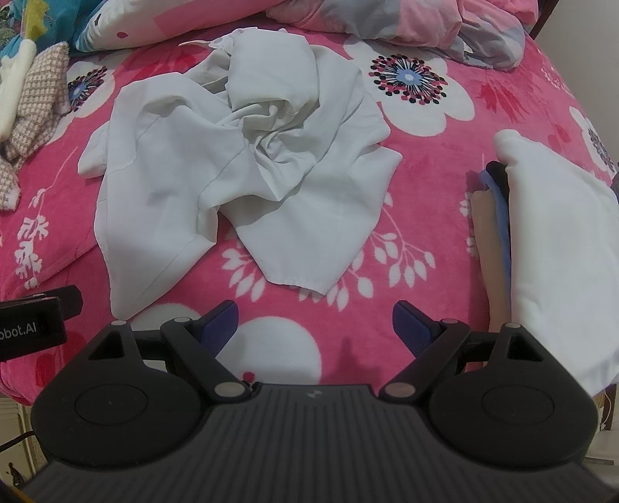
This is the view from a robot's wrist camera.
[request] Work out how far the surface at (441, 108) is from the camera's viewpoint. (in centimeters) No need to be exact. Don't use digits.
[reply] Thirty-five centimetres.
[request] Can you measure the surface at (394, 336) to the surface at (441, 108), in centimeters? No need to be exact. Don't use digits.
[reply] Thirty-two centimetres.
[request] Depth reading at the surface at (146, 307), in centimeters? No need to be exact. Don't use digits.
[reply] Twenty-four centimetres.
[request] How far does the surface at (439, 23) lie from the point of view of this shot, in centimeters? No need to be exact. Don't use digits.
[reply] Thirty-two centimetres.
